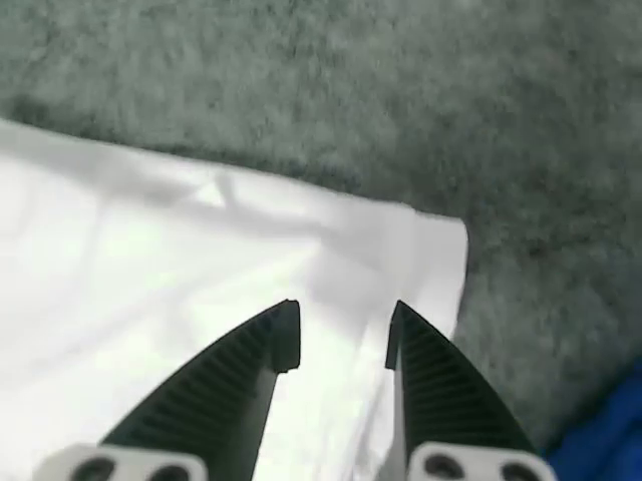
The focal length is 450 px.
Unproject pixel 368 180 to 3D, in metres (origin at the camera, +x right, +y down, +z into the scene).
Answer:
(0.019, -0.021, 0.171)

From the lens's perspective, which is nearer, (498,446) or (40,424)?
(498,446)

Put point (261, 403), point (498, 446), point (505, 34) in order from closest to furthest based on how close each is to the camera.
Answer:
point (498, 446)
point (261, 403)
point (505, 34)

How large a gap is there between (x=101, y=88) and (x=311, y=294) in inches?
4.33

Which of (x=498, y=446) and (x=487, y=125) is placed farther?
(x=487, y=125)

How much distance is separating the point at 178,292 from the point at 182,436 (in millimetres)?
105

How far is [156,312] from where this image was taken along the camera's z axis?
0.601ft

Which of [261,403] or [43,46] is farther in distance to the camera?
[43,46]

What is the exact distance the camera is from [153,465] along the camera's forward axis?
0.071 meters

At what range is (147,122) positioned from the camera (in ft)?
0.560

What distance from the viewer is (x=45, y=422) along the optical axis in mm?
196

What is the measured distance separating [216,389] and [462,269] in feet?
0.371

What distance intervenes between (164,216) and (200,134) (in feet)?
0.113

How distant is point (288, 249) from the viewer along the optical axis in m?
0.176

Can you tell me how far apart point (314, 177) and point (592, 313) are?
119mm

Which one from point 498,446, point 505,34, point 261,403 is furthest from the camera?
point 505,34

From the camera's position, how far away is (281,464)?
19.4cm

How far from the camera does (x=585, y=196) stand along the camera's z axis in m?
0.169

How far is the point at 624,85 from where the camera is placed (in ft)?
0.529

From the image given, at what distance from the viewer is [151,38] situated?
0.543 feet

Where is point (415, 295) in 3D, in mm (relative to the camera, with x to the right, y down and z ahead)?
(38, 23, 178)

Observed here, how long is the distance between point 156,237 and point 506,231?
0.133m

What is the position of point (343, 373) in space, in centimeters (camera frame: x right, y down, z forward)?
(1.1, 5.6, 18.5)
